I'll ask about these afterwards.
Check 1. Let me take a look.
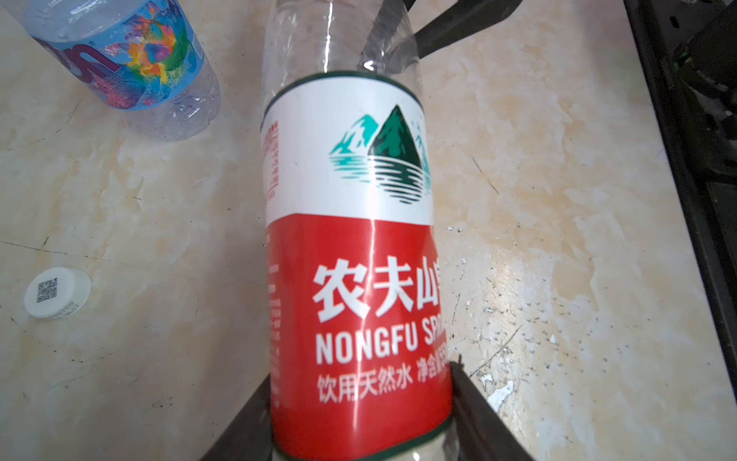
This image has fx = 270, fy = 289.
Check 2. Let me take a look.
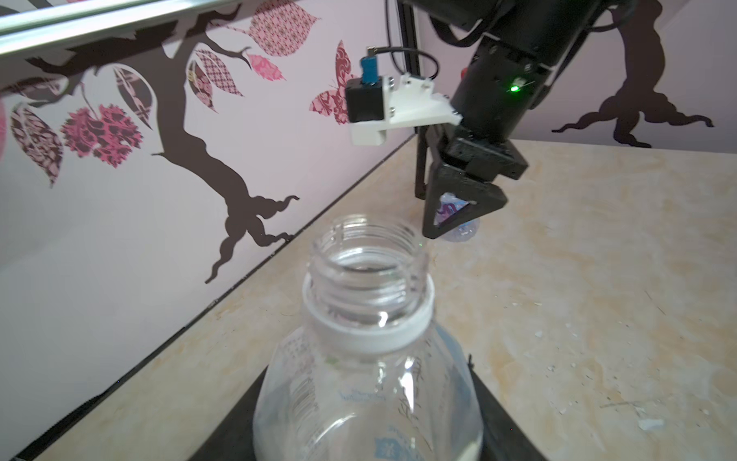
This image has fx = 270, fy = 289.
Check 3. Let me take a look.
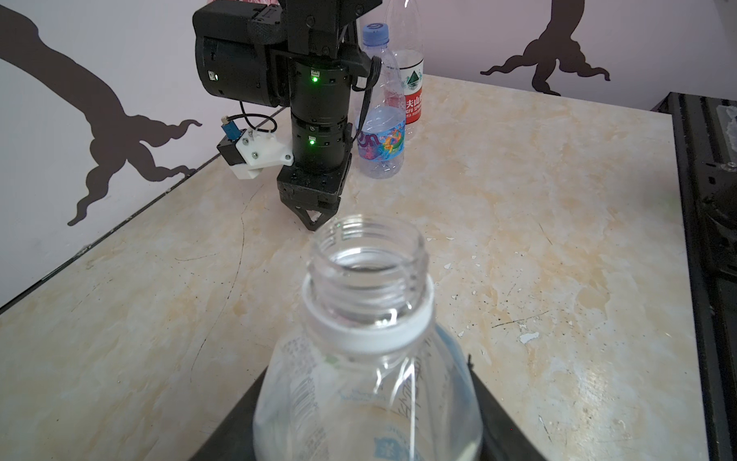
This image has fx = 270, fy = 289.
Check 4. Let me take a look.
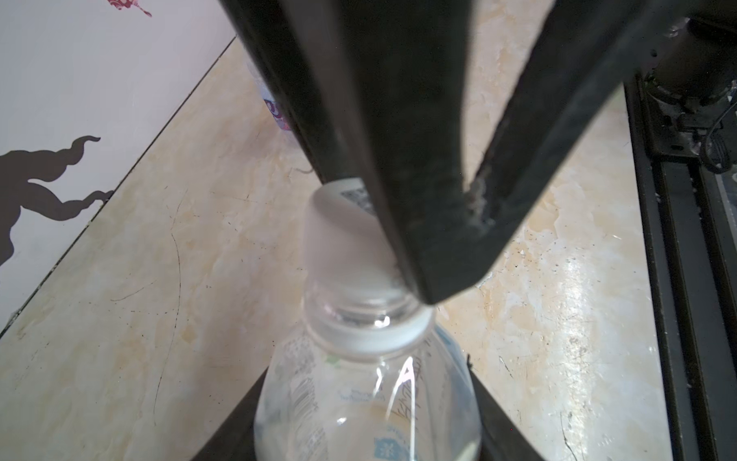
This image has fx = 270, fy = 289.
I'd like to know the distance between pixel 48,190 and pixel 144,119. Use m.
0.182
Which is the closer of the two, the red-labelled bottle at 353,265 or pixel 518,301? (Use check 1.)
red-labelled bottle at 353,265
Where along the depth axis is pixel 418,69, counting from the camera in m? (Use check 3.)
0.412
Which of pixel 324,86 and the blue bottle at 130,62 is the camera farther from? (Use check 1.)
blue bottle at 130,62
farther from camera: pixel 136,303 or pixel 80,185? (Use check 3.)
pixel 80,185
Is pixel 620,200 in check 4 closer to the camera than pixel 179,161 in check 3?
yes
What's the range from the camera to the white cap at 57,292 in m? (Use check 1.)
0.164
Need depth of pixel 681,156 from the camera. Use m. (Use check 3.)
0.427
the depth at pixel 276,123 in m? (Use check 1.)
0.079
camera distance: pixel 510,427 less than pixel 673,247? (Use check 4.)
yes
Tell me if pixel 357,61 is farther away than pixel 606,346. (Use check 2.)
yes
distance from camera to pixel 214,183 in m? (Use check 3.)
0.474
